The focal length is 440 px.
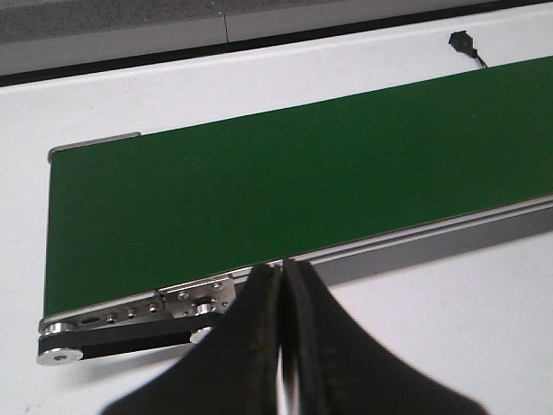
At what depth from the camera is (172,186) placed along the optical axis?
0.361 m

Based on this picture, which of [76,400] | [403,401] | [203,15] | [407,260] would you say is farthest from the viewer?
[203,15]

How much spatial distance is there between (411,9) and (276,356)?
23.57 inches

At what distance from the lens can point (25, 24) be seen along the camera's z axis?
475 millimetres

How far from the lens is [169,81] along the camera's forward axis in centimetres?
53.1

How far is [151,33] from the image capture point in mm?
521

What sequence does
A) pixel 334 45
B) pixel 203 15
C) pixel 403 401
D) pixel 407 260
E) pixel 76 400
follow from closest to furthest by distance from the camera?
pixel 403 401 < pixel 76 400 < pixel 407 260 < pixel 203 15 < pixel 334 45

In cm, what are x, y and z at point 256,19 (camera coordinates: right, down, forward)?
(-2.5, -23.1, 53.6)

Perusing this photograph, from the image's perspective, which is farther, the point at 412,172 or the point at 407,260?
the point at 407,260

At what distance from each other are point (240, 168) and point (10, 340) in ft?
0.758

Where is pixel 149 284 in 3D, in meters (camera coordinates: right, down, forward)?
(-0.089, 0.054, 0.314)

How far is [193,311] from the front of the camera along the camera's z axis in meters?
0.332

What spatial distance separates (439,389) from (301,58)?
531 millimetres

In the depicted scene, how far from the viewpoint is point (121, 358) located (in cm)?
35.6

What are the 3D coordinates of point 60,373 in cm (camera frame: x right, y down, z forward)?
(-16.6, 12.8, 35.0)

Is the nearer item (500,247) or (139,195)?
(139,195)

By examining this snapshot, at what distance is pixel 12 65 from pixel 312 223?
16.62 inches

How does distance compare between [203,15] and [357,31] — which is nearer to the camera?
[203,15]

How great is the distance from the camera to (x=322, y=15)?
55.5 cm

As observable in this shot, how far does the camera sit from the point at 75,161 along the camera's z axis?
376 millimetres

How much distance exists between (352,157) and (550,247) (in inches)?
7.81

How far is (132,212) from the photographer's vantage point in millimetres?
348

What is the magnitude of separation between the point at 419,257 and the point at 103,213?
0.270 meters
